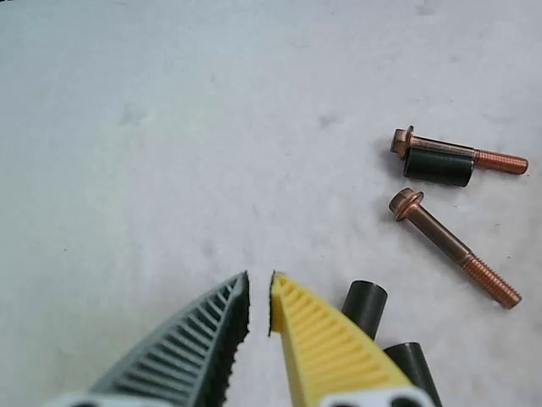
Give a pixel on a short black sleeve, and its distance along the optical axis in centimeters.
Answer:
(438, 165), 21.1 centimeters

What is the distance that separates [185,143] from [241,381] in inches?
6.26

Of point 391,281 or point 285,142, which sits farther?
point 285,142

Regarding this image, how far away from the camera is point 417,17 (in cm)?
31.3

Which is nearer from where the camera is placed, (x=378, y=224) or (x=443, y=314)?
(x=443, y=314)

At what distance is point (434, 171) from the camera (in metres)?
0.213

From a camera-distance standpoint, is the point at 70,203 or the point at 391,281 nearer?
the point at 391,281

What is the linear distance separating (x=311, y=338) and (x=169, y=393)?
0.038 meters

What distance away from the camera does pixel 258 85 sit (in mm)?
290

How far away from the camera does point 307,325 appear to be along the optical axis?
0.105 meters

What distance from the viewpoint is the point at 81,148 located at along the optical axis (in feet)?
0.898

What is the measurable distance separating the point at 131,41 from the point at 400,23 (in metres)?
0.233

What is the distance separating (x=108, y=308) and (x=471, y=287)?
0.184m

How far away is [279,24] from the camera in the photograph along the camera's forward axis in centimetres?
33.1

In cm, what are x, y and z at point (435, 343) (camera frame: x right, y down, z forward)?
(7.4, 6.3, 17.4)

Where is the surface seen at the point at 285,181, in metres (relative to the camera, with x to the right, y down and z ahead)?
(0.008, -0.014, 0.236)

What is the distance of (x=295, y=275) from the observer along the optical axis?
200 mm

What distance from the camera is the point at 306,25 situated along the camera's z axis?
325mm
